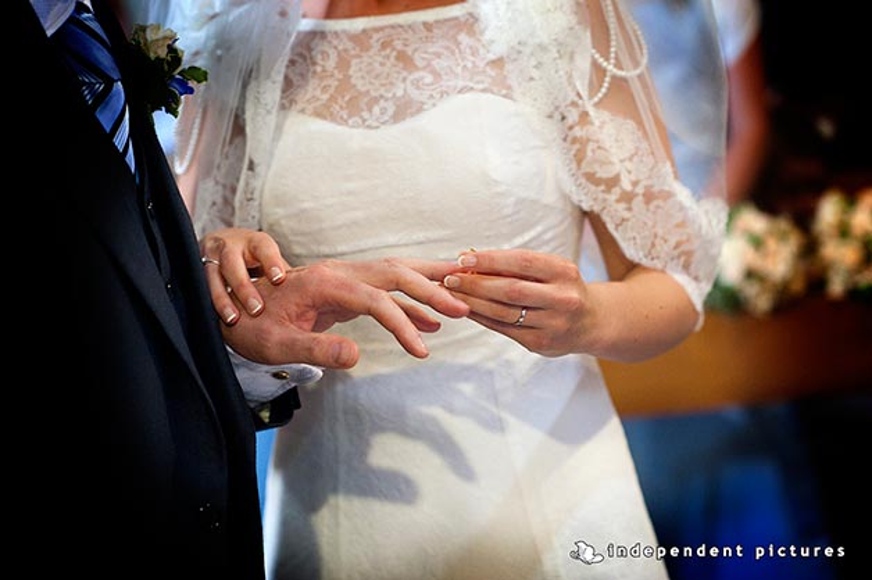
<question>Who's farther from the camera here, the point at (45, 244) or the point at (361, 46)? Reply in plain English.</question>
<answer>Depth comparison of the point at (45, 244) and the point at (361, 46): the farther is the point at (361, 46).</answer>
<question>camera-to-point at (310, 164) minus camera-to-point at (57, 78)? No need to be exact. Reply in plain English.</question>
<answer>The difference in camera distance, the point at (310, 164) minus the point at (57, 78), is 1 foot.</answer>
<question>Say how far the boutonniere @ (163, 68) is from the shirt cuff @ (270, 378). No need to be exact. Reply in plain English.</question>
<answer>The Euclidean distance from the boutonniere @ (163, 68) to the shirt cuff @ (270, 378) measures 1 foot.</answer>
